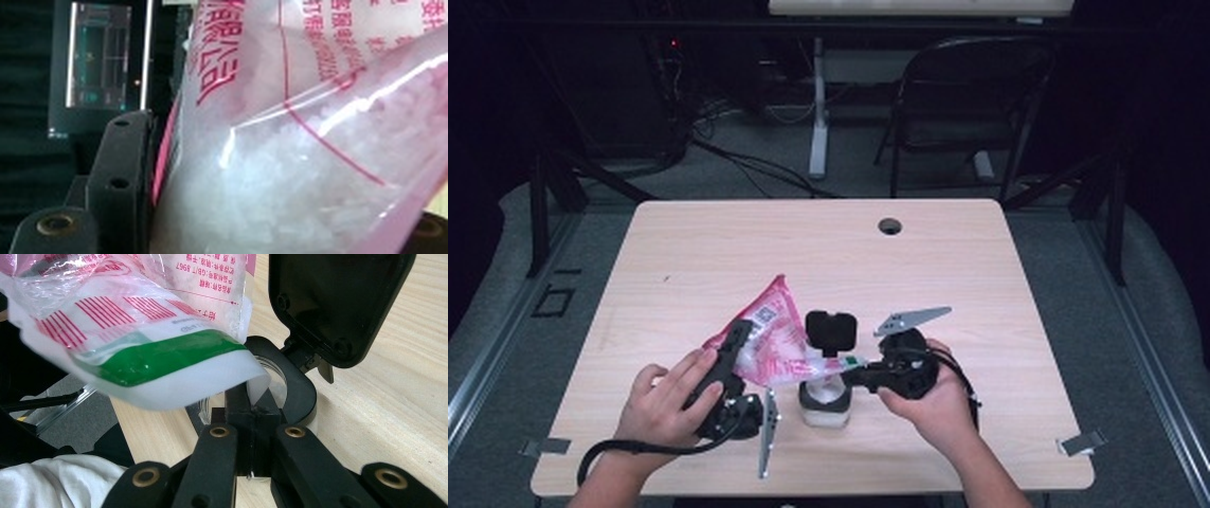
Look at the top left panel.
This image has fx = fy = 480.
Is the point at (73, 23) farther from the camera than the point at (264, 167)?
yes
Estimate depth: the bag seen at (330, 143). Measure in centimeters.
about 7 centimetres
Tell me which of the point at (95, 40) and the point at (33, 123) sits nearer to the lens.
the point at (95, 40)
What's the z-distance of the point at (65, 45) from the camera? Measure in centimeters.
about 166 centimetres
